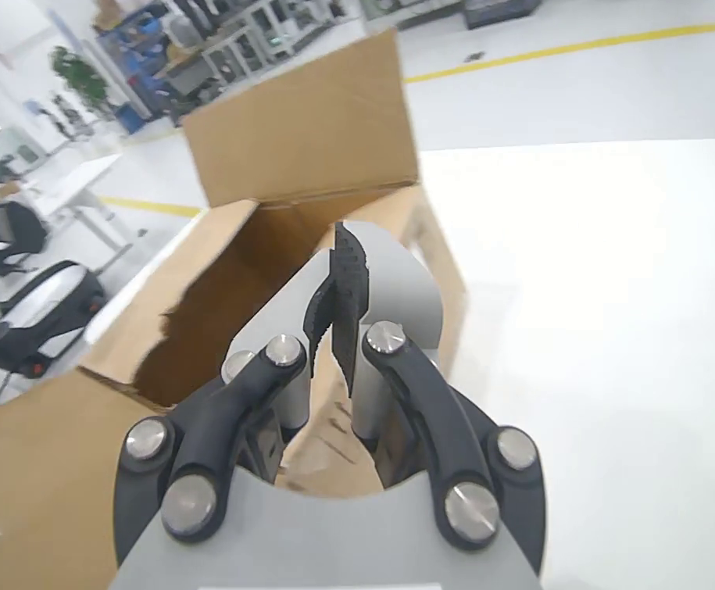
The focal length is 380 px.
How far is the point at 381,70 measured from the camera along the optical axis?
0.273m

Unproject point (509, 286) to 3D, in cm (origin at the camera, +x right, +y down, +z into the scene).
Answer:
(15.5, -0.8, 39.8)

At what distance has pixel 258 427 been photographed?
7.8cm

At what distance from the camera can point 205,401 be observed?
0.075 m

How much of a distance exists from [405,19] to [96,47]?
4.502 metres

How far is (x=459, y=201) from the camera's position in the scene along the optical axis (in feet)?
1.682

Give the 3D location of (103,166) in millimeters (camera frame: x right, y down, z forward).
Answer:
(-1476, -730, 1980)

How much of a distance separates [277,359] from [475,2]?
128.63 inches

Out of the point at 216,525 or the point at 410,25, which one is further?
the point at 410,25

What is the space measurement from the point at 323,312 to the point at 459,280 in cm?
28.9

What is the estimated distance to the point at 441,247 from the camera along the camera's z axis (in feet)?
1.096

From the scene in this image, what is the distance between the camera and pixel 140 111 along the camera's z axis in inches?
207.20

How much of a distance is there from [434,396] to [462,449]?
0.034 feet

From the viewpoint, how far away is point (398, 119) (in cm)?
28.5

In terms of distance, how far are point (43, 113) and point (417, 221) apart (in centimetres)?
723.3

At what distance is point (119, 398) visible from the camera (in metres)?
0.288

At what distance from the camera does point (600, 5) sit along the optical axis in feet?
6.564

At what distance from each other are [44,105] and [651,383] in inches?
293.31

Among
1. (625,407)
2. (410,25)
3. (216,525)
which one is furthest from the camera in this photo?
(410,25)

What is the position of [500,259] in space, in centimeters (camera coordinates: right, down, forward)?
(15.6, -3.8, 42.3)

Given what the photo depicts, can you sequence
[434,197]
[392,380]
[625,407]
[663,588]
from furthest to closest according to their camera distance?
[434,197]
[625,407]
[663,588]
[392,380]

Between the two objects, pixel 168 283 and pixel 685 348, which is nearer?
pixel 685 348

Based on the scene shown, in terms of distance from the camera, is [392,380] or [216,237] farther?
[216,237]
